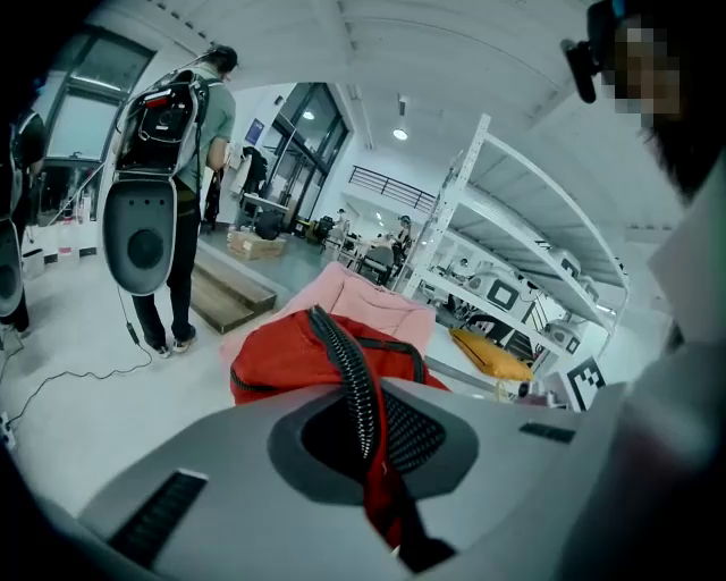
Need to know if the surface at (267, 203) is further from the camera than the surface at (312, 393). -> Yes.
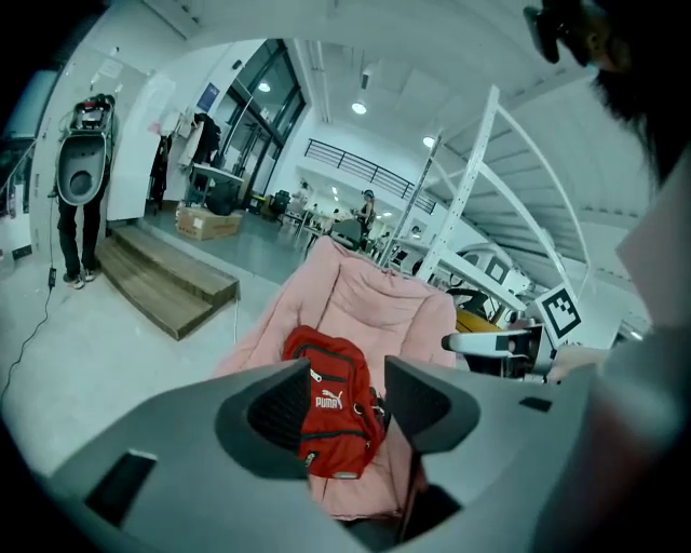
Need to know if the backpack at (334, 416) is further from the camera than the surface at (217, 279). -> No.
